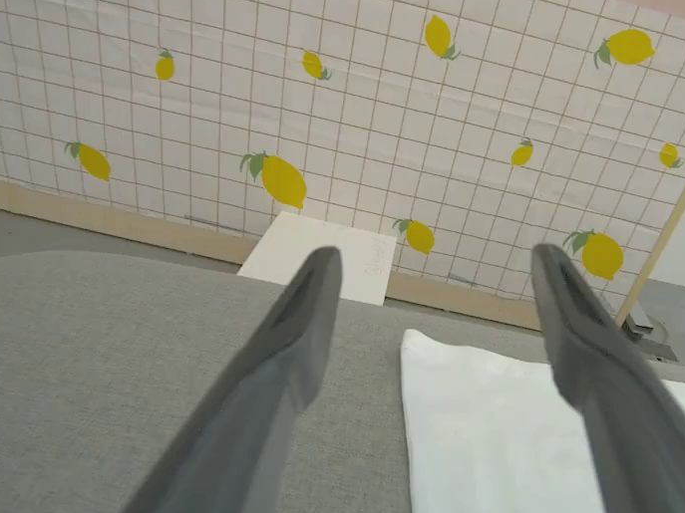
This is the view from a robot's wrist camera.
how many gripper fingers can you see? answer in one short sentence there are two gripper fingers.
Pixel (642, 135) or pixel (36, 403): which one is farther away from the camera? pixel (642, 135)
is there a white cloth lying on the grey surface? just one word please yes
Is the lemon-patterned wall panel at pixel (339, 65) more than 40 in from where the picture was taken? No
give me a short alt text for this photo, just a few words gripper over grey surface with white cloth
